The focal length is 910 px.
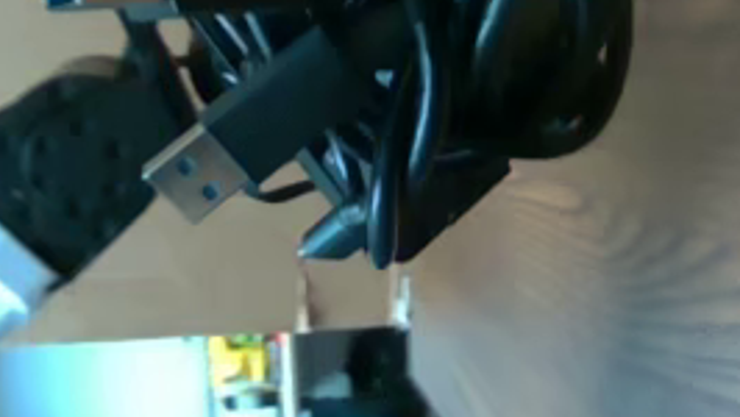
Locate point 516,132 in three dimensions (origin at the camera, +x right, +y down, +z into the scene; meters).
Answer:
(0.029, -0.015, 0.179)

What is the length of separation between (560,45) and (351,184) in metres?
0.07

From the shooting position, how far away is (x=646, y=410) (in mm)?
451

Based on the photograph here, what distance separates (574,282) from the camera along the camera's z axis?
0.53 m

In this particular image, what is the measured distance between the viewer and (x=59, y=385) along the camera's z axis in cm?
374.6

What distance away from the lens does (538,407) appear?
1.968 feet

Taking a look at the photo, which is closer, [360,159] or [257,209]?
[360,159]

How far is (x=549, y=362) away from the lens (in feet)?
1.88

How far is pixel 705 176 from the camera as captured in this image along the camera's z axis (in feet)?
1.25

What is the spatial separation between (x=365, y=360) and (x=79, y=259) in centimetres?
350.1

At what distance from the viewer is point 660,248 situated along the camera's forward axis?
0.42 m

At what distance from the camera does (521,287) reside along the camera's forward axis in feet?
2.01

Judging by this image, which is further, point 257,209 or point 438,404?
point 257,209

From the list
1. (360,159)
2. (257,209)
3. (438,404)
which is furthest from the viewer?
(257,209)

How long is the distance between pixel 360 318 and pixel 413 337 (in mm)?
60

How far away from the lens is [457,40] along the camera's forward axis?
17.3cm

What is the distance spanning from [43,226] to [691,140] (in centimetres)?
26.4

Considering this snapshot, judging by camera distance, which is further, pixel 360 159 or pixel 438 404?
pixel 438 404

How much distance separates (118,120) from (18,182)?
3.9 centimetres

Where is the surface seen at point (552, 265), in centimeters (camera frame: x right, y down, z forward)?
(11.0, 3.4, 55.8)

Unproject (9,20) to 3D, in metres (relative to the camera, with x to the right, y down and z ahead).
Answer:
(-0.356, -0.185, 0.866)

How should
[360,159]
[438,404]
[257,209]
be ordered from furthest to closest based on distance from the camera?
[257,209] → [438,404] → [360,159]

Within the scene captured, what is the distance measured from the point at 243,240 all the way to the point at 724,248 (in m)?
0.62
